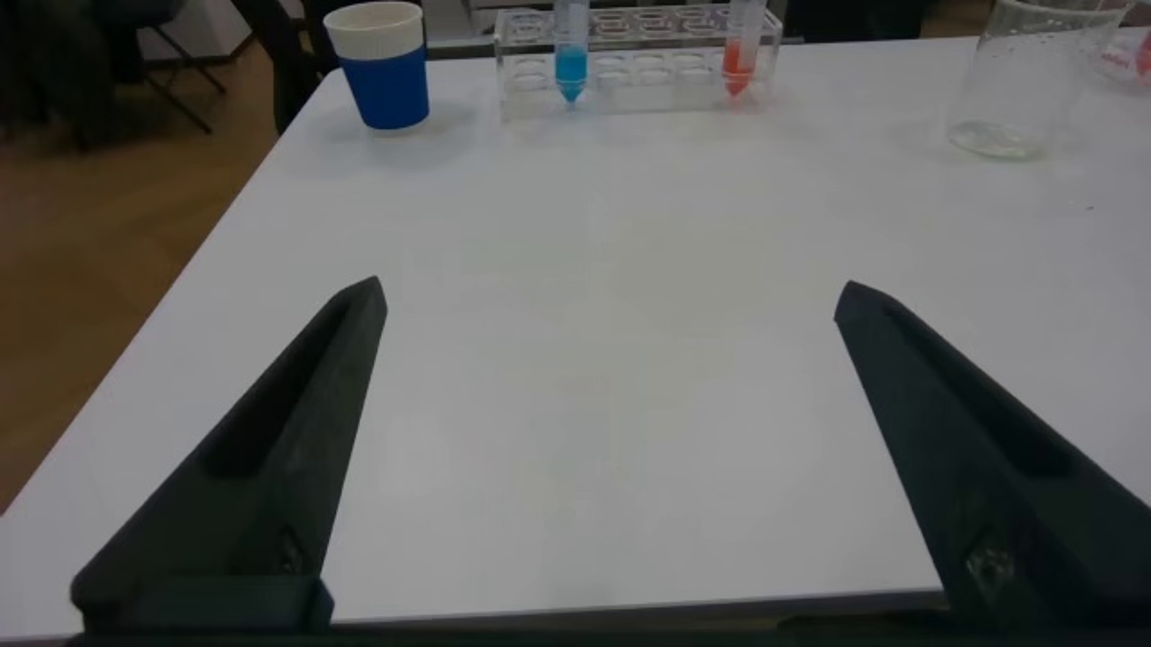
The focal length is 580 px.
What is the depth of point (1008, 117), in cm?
41.9
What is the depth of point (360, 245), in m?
0.390
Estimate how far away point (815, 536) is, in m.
0.231
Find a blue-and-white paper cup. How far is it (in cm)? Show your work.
Pixel: (398, 88)
Edges: (345, 70), (425, 63)
Span in pixels = √((425 − 345)² + (70 − 63)²) = 80 px
Physical span ≈ 6.5 cm
Distance = focal length × physical span / span in pixels = 580 × 6.5 / 80 = 47.1 cm
